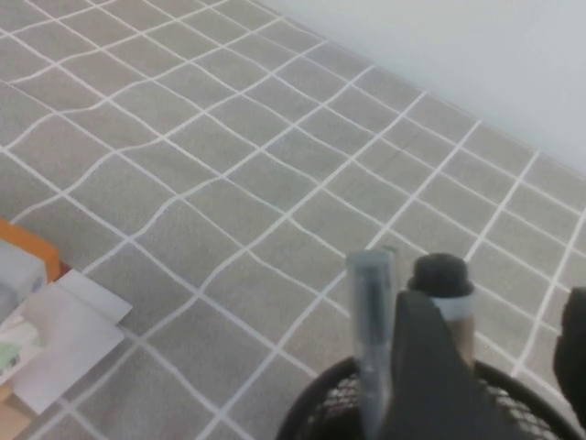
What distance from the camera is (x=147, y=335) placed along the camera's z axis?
0.240 m

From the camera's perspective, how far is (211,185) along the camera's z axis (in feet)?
1.028

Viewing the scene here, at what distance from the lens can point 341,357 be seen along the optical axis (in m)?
0.252

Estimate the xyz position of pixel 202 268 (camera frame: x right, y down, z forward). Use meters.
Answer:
(-0.041, 0.021, 0.271)

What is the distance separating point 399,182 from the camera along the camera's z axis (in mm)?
352

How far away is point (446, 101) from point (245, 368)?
0.961 ft

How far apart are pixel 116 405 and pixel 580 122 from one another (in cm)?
36.4

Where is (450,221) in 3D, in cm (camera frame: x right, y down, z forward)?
(10.0, -0.3, 33.6)

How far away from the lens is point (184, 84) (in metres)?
0.377

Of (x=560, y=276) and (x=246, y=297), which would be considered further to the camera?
(x=560, y=276)

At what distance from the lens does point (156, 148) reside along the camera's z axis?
32.5cm

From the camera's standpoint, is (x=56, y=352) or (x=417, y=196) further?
(x=417, y=196)

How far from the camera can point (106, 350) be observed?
230mm

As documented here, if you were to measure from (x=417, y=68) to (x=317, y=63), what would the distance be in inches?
3.26

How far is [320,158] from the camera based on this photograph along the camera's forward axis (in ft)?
1.158

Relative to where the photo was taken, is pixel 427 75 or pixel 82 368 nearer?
pixel 82 368

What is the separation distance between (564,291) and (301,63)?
24.5 cm
